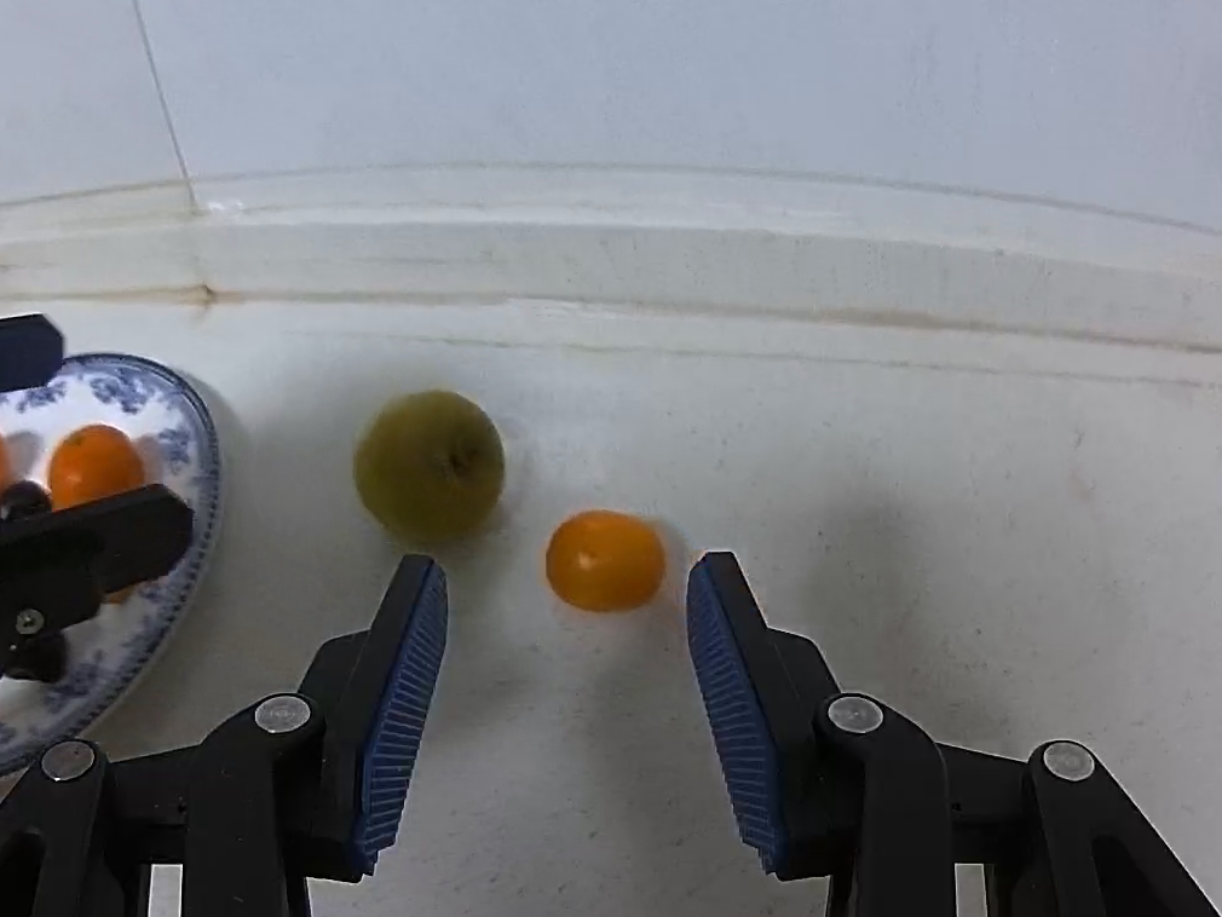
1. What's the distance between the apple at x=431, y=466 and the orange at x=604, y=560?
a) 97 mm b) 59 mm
b) 59 mm
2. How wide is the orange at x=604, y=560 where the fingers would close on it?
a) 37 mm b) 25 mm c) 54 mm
a) 37 mm
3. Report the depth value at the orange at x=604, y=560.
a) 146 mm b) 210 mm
b) 210 mm
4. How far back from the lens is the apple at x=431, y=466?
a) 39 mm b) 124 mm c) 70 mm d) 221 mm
d) 221 mm
